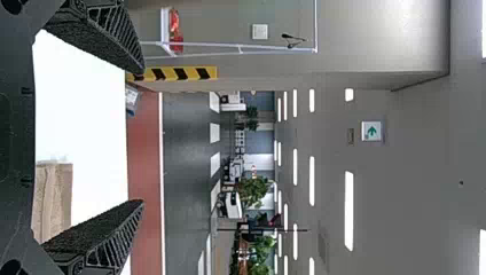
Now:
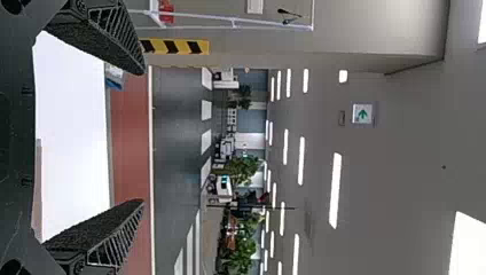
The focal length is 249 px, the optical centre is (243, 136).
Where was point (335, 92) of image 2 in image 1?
[342, 110]
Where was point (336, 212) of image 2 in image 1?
[351, 234]
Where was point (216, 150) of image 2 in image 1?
[225, 172]
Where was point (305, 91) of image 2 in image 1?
[312, 110]
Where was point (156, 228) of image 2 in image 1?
[167, 254]
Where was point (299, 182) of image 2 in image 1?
[311, 203]
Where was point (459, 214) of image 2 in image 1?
[483, 233]
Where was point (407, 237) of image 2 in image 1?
[429, 258]
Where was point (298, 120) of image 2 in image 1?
[306, 140]
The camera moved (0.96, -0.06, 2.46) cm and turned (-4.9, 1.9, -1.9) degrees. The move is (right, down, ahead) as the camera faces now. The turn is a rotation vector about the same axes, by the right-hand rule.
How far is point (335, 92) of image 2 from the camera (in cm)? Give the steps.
Same point in image 1: (342, 110)
Lens distortion: small
With the camera's turn undone = (342, 110) rotated by (4.9, -1.9, 1.9) degrees = (335, 92)
Shift in x = 335 − 335 = 0 px, too small to triangulate
Depth by eye ≈ 433.6 cm
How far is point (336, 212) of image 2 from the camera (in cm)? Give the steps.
Same point in image 1: (351, 234)
Lens distortion: small
With the camera's turn undone = (351, 234) rotated by (4.9, -1.9, 1.9) degrees = (336, 212)
Shift in x = 336 − 336 = 0 px, too small to triangulate
Depth by eye ≈ 408.5 cm
